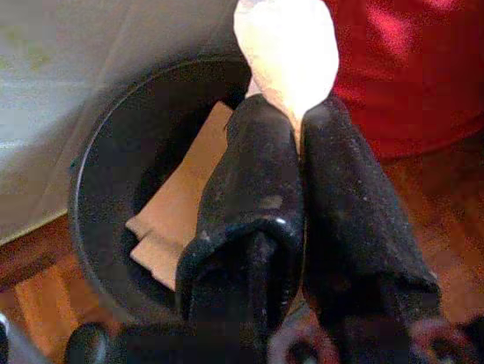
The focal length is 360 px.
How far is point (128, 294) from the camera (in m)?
0.352
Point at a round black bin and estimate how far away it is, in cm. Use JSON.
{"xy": [139, 141], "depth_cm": 40.8}
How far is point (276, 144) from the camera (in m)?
0.063
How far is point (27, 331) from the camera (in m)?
0.557
